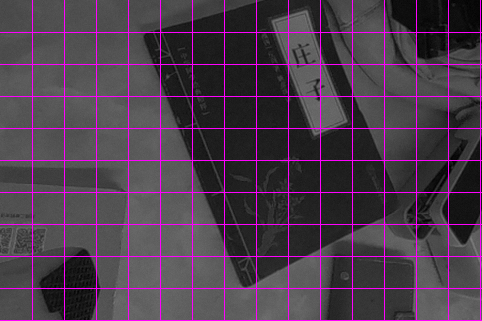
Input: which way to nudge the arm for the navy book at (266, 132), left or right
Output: Left
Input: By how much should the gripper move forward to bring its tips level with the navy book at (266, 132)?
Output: 19.8cm
